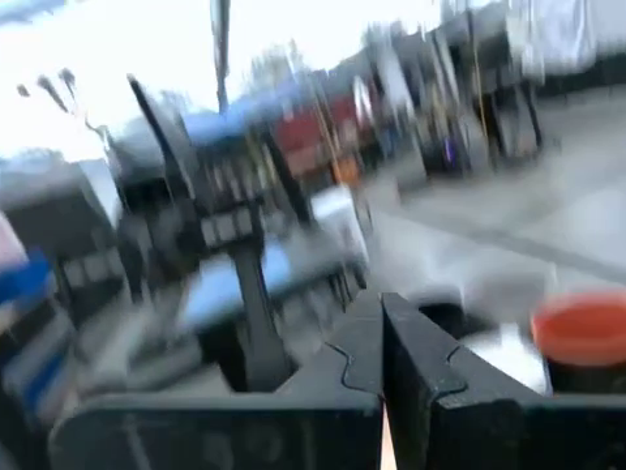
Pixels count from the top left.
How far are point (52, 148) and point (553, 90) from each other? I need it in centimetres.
557.3 cm
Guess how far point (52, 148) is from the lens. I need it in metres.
3.697 m
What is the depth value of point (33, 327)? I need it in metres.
2.788 m
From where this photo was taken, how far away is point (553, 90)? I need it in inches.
204.6 in
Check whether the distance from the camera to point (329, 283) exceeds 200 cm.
no
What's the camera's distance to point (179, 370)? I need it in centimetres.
104.2 cm
